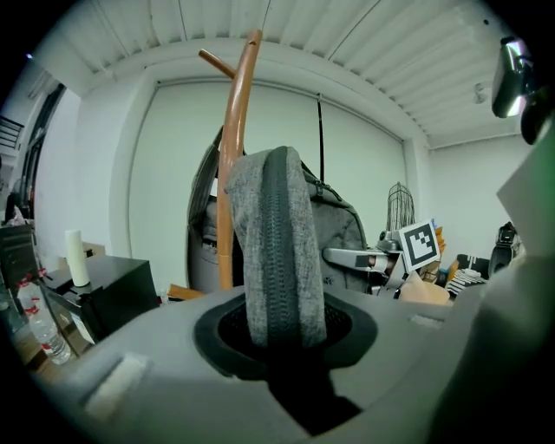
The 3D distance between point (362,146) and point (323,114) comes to 0.60 metres.
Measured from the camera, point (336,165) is 1.22 metres away.
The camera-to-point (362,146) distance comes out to 1.32 metres.
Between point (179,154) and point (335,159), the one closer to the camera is point (179,154).
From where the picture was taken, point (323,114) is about 1.17 metres away.
